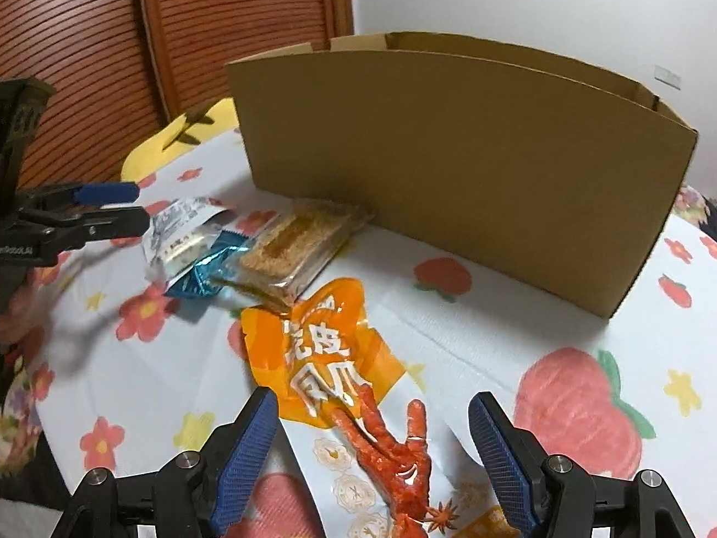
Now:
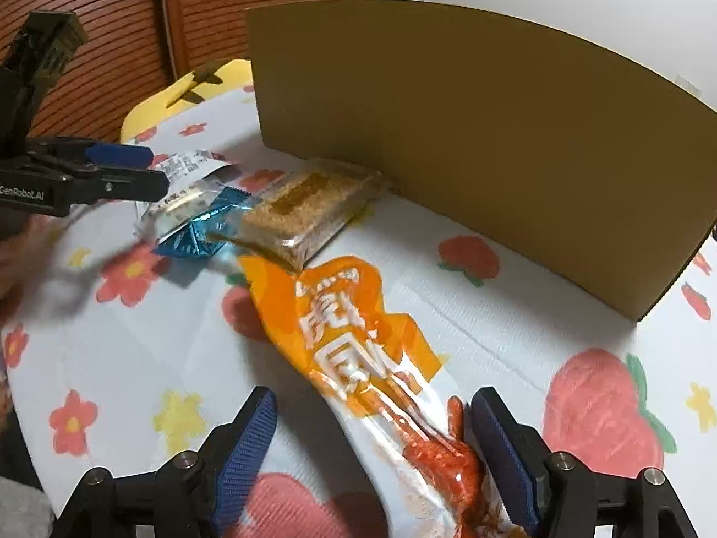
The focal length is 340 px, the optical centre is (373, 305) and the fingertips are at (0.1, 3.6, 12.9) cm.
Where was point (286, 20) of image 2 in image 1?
[262, 75]
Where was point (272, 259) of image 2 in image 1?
[267, 298]
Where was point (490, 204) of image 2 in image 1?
[457, 226]
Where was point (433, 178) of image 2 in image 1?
[406, 208]
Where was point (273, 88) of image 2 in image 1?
[259, 135]
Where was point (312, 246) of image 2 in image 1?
[302, 283]
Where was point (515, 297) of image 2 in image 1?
[487, 308]
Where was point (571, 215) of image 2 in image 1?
[530, 228]
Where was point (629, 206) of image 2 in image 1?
[582, 213]
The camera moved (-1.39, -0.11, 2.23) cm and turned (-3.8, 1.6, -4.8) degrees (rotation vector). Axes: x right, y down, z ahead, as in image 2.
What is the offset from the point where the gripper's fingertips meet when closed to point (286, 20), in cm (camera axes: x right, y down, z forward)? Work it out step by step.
In image 1: (262, 75)
Lens distortion: too large to triangulate
Depth by eye ~ 14.8 cm
Right of the camera ~ -5.3 cm
Down from the camera ~ -17.4 cm
Offset = (right, down, depth) - fingertips = (-5.3, -17.4, 14.8) - (0.1, 3.6, 12.9) = (-5.4, -21.0, 1.9) cm
Between the fingers? no
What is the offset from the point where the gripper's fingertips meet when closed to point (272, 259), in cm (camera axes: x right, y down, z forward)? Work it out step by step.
In image 1: (267, 298)
Lens distortion: small
Without the rotation = (267, 298) rotated by (3.8, -1.6, 4.8) degrees = (258, 266)
Parallax in x = 258 - 272 = -14 px
Pixels from centre = 258 - 373 = -115 px
Depth = (focal length * move right - pixels from centre * move ahead) / parallax = (340 * (-1.39) - (-115) * 2.23) / (-14) = (-472.6 - (-256.45)) / (-14) = -216.15 / (-14) = 15.4 cm
Right of the camera ~ -4.8 cm
Down from the camera ~ -2.2 cm
Offset = (right, down, depth) - fingertips = (-4.8, -2.2, 15.4) - (0.1, 3.6, 12.9) = (-4.9, -5.8, 2.5) cm
Between the fingers? no
